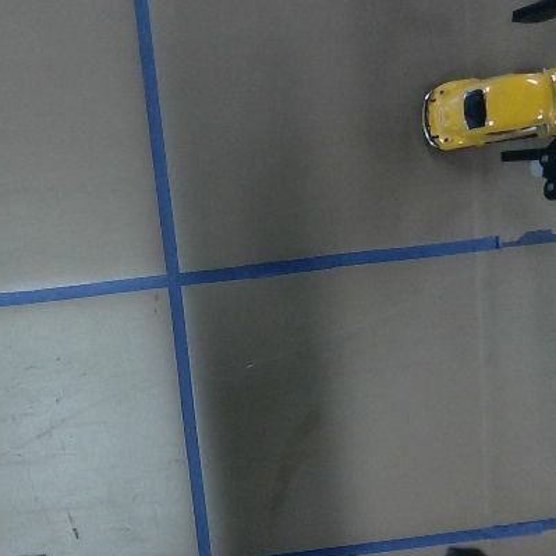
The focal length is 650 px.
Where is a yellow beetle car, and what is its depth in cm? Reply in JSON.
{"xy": [468, 112], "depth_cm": 45.6}
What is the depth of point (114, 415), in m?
0.514
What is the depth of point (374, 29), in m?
0.478
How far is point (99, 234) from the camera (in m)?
0.493
